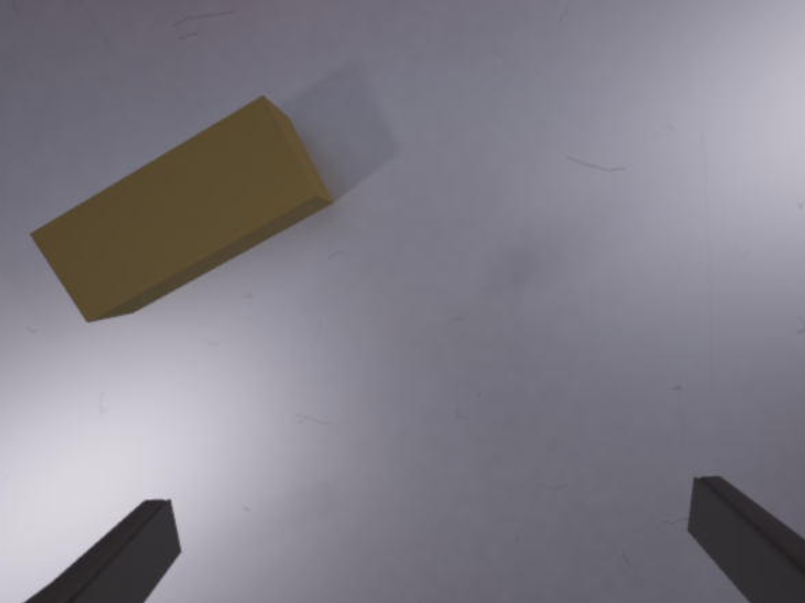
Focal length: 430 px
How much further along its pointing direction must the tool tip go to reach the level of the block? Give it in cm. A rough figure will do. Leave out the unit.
5
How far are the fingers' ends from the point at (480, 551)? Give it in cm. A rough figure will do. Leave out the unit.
9
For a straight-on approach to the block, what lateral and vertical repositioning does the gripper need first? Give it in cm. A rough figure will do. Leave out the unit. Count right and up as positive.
[-7, 6]
